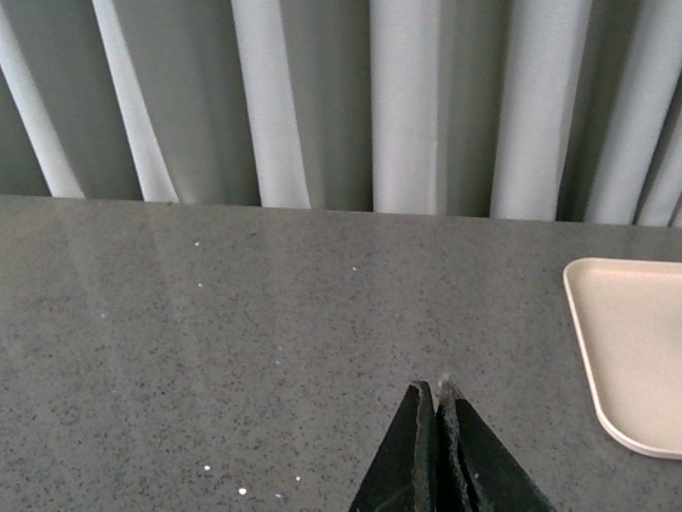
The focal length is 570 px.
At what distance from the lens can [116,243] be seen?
0.60 metres

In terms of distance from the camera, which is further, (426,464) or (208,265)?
(208,265)

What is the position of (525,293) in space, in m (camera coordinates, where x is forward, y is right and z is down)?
(0.496, 0.164, 0.034)

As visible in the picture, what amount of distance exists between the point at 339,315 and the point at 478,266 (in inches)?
5.84

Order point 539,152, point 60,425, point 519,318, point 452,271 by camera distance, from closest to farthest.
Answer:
point 60,425
point 519,318
point 452,271
point 539,152

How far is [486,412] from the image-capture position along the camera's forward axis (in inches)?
14.93

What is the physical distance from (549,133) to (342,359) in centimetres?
31.3

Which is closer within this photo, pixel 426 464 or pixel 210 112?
pixel 426 464

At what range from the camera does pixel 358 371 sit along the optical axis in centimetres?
42.0

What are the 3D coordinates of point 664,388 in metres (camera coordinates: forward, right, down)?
(0.391, 0.233, 0.095)

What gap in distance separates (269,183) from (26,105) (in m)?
0.26

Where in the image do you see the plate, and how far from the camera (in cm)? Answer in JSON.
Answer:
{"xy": [666, 343], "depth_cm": 43.2}

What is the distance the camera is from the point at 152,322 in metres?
0.48

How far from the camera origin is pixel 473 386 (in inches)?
15.74

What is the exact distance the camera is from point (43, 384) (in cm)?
42.4

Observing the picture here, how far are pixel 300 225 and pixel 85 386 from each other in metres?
0.28

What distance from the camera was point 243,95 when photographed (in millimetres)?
626

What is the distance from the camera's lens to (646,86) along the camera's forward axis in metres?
0.51
